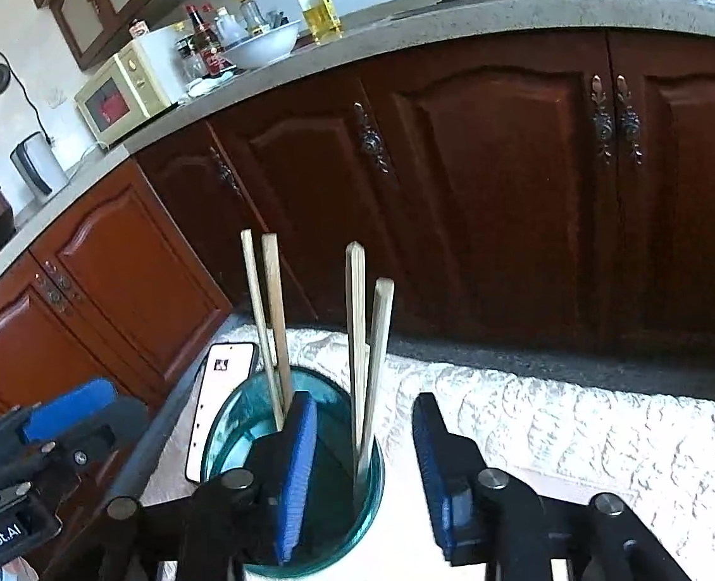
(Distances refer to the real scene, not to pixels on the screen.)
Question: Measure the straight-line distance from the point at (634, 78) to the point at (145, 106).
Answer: 1322 millimetres

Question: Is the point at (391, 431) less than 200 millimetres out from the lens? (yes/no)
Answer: no

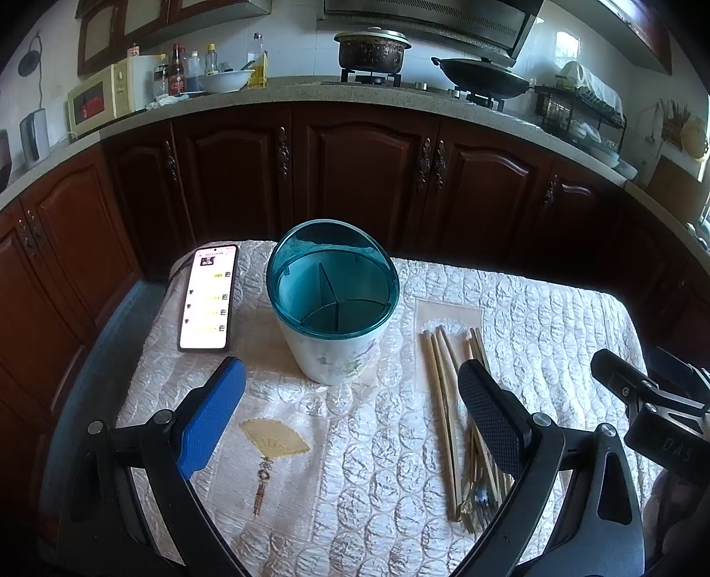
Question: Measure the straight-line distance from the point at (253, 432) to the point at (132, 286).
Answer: 1186 millimetres

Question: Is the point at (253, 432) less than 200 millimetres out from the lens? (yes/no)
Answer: no

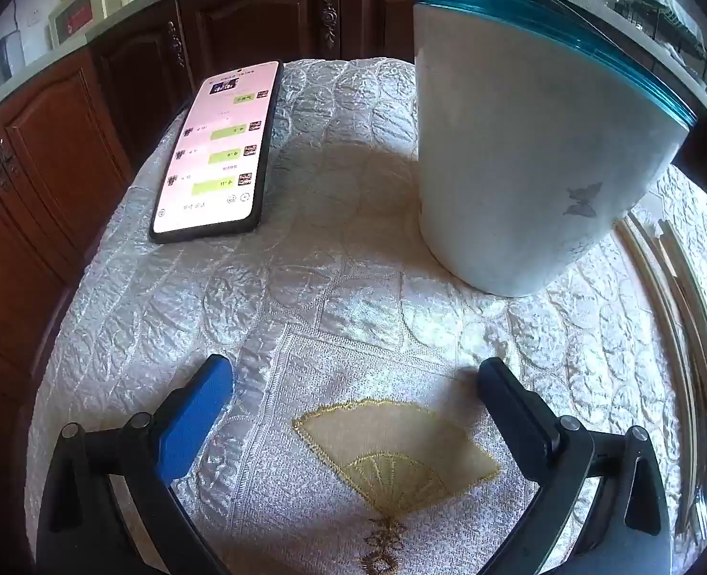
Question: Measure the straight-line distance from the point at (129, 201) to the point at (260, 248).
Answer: 112 millimetres

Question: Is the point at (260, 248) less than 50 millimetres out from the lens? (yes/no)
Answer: no

